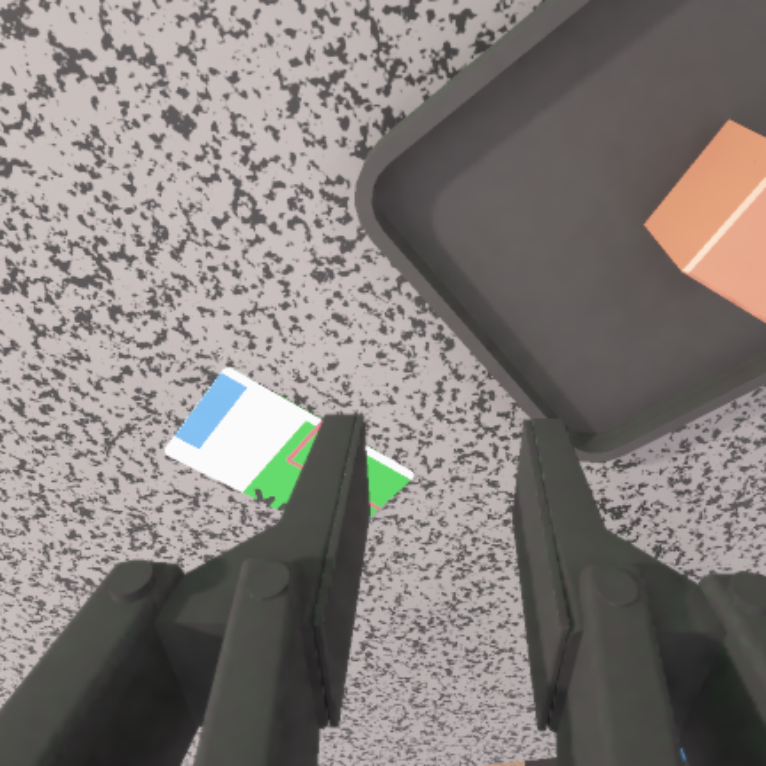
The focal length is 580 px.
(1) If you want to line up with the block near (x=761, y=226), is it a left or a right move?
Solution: right
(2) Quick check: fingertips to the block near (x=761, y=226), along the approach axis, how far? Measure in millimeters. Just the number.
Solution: 61
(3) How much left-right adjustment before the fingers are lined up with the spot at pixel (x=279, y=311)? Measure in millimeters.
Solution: left: 56
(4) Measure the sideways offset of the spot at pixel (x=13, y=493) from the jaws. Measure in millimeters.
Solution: left: 181
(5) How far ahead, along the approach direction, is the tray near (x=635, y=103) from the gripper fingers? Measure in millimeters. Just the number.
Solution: 95
